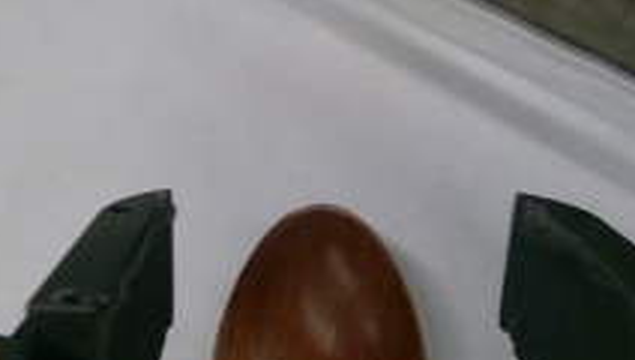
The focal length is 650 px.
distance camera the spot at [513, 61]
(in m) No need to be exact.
0.18

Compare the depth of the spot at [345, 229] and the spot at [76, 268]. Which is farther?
spot at [345, 229]

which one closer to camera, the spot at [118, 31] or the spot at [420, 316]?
spot at [420, 316]

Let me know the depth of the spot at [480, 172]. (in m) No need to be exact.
0.16

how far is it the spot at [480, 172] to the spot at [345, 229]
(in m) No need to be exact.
0.05

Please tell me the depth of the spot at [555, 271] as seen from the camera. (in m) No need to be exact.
0.09

